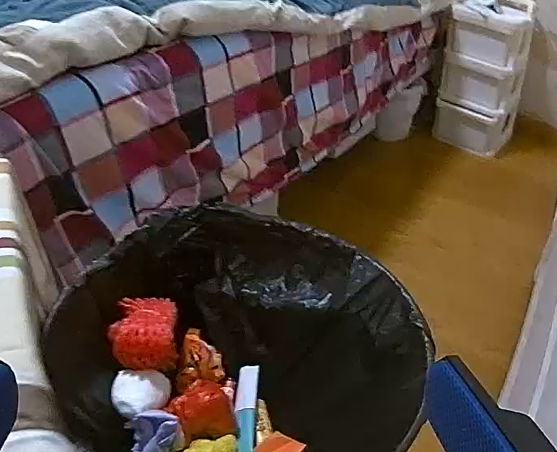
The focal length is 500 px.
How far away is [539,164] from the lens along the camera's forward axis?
1736mm

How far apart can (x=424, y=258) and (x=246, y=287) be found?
941mm

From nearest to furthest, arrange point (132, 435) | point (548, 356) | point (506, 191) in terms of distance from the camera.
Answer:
1. point (132, 435)
2. point (548, 356)
3. point (506, 191)

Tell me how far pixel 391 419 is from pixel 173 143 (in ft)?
1.808

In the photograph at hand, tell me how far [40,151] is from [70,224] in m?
0.114

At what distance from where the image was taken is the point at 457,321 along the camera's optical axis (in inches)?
43.29

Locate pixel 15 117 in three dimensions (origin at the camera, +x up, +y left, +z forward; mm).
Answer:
(126, 299, 508)

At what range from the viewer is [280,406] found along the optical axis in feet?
1.288

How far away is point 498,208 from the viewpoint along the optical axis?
148.1 centimetres

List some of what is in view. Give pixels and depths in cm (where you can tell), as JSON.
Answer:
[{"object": "red net", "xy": [145, 334]}, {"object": "white ball", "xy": [139, 392], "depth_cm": 34.3}, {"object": "black-lined trash bin", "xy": [352, 269], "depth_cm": 39.4}, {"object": "bed", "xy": [190, 91], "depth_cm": 73.5}]

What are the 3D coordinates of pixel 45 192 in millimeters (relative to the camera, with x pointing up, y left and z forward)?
(41, 281, 560)

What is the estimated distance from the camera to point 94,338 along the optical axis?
1.194 ft

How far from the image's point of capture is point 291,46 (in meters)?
0.932

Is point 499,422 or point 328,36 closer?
point 499,422

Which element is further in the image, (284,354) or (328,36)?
(328,36)

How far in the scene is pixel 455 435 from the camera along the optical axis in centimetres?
9.7

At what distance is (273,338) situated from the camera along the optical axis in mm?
416

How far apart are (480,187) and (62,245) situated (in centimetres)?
137.0
